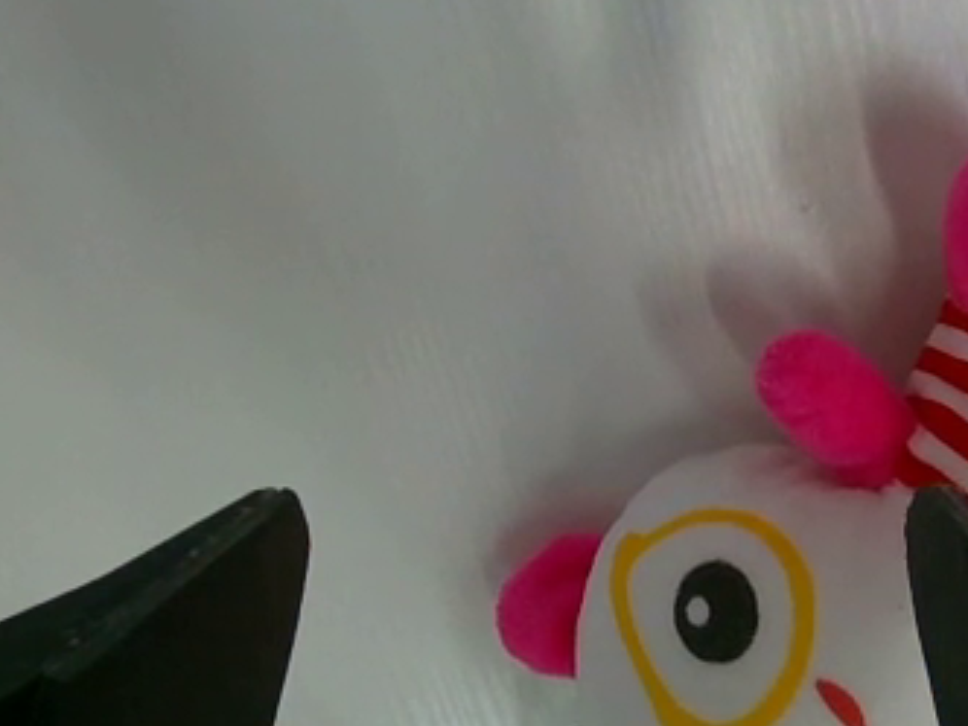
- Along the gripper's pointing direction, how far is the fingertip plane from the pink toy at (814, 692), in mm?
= 15
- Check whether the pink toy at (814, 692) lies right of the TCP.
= yep
